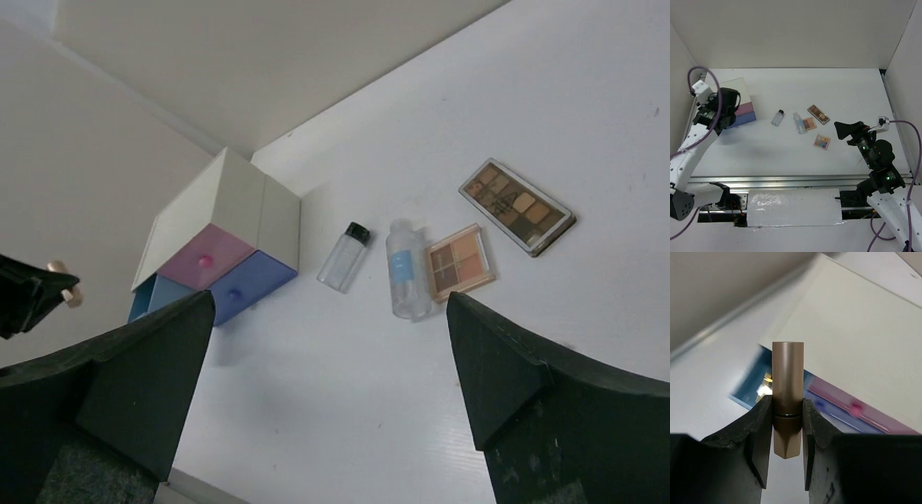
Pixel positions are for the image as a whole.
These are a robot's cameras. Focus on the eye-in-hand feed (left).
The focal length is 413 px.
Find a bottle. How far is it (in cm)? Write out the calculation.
Location: (343, 256)
Edges: (329, 287), (364, 227)
Size in pixels = √((364 − 329)² + (287 − 227)²) = 69 px
Actual size ≈ 9.0 cm
Depth = focal length × actual size / size in pixels = 413 × 9.0 / 69 = 53.9 cm
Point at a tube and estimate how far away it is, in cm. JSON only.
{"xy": [406, 268], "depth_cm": 43.3}
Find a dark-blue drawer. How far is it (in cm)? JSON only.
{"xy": [251, 284], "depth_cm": 65.6}
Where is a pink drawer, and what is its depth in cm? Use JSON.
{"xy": [199, 256], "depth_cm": 60.0}
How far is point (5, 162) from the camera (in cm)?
74.0
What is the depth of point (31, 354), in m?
0.709
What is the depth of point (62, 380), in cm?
7.4
